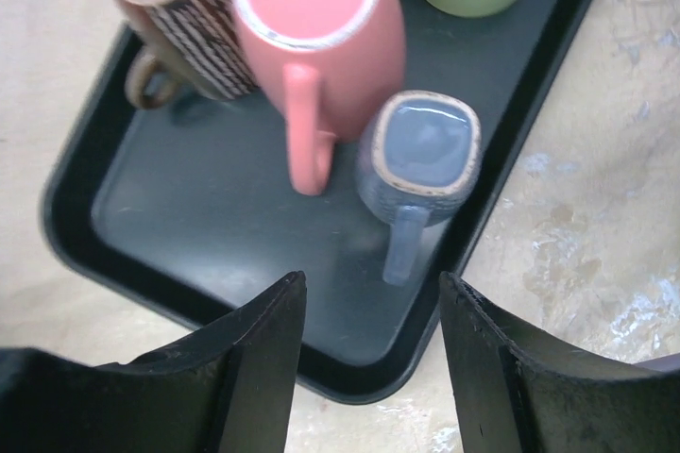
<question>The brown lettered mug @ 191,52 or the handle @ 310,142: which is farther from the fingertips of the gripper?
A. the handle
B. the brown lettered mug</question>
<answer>B. the brown lettered mug</answer>
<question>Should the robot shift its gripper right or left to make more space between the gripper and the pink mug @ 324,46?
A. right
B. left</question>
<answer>A. right</answer>
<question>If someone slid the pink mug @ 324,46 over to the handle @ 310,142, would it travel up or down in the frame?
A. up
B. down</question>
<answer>B. down</answer>
